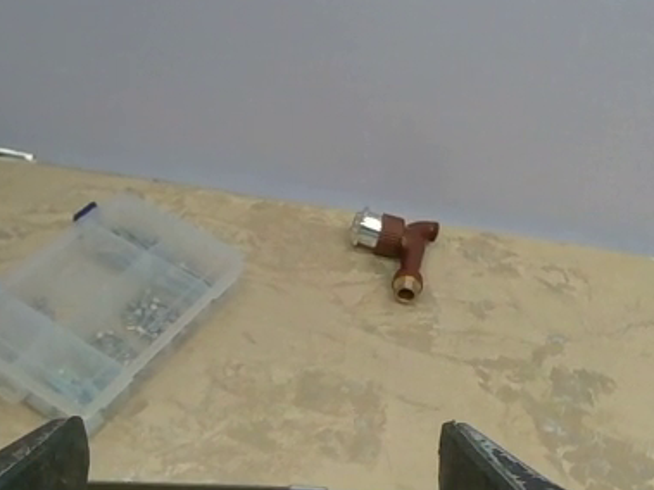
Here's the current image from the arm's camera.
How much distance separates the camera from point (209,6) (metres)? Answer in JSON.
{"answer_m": 0.653}
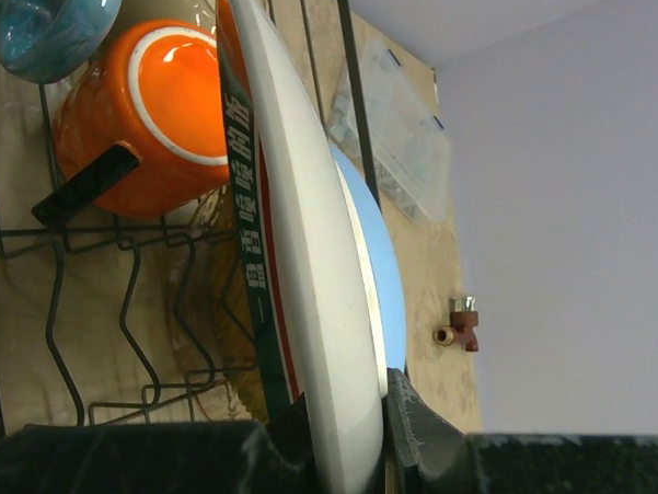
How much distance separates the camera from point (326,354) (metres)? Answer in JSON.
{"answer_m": 0.081}
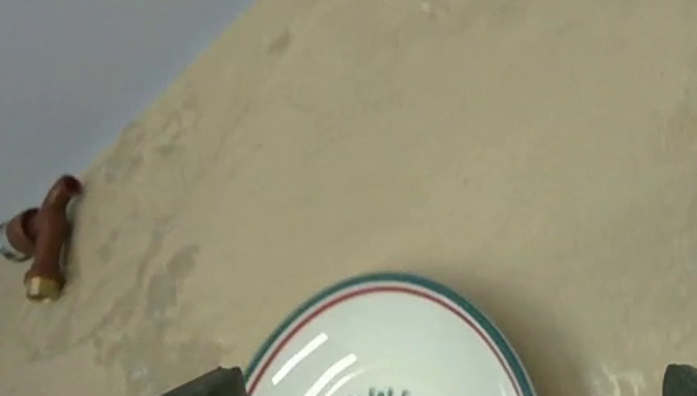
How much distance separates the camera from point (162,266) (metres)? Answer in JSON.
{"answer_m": 0.520}
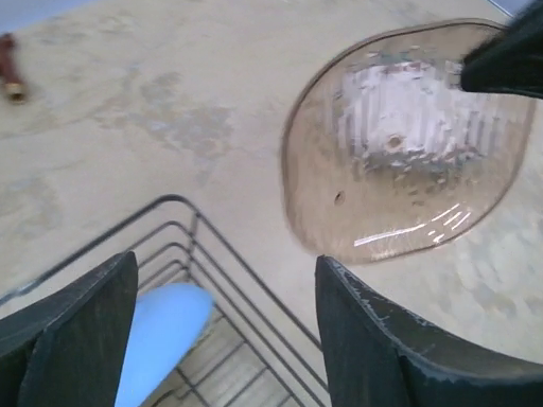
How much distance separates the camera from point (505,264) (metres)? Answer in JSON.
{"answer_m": 0.519}
